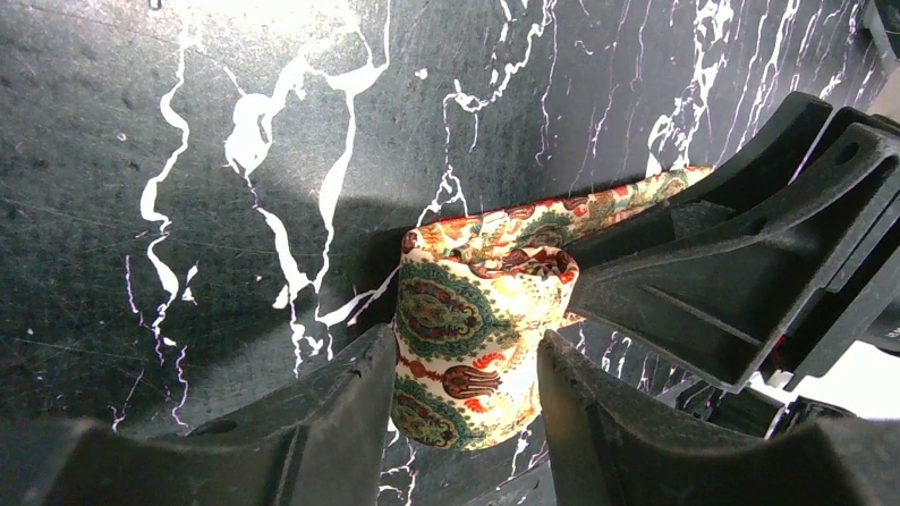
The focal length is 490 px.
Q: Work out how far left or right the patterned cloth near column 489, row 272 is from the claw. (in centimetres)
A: Right 0.8 centimetres.
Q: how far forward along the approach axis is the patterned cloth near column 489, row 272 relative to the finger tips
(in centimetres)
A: Roughly 1.4 centimetres.
